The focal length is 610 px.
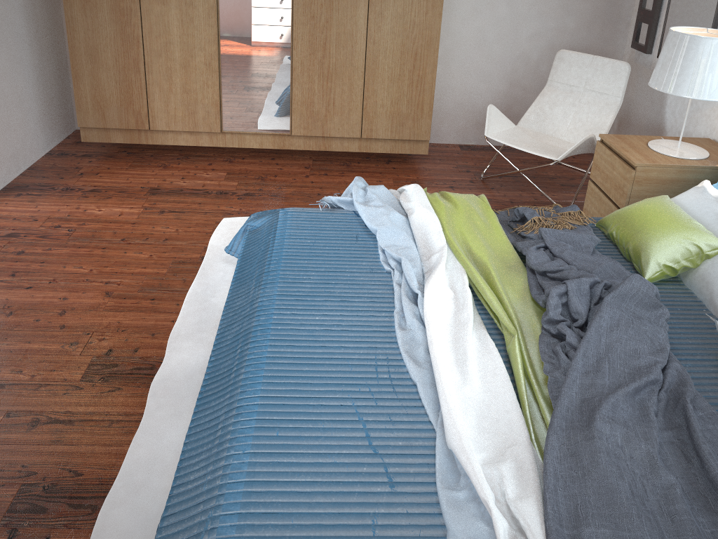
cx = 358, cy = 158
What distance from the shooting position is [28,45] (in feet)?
12.1

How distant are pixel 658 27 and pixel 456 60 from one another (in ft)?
4.25

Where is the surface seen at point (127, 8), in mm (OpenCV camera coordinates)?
(-1337, -865, 3541)

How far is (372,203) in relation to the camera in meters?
2.61

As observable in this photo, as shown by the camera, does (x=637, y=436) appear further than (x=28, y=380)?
No

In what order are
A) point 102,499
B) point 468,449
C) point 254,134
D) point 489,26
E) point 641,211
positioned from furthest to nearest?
point 489,26 → point 254,134 → point 641,211 → point 102,499 → point 468,449

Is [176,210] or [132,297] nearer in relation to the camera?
[132,297]

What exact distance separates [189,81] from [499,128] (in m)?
1.93

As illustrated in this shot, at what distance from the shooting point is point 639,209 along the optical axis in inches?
98.3

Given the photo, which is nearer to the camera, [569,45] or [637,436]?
[637,436]

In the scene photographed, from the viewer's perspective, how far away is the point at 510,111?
4.46 metres

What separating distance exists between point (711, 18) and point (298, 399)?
2987 mm

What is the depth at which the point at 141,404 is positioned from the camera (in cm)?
199

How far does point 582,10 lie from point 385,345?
319 centimetres

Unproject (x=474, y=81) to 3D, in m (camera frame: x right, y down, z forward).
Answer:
(0.83, -0.55, 4.38)

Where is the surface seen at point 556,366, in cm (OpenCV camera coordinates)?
(54, 57, 167)

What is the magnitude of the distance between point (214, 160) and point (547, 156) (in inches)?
82.1

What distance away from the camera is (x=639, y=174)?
9.46 feet

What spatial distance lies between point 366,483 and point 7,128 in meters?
3.03

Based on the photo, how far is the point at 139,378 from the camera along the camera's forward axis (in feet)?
6.89

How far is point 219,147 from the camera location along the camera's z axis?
4230 millimetres

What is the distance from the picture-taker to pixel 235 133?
387cm

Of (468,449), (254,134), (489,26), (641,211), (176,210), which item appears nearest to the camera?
(468,449)
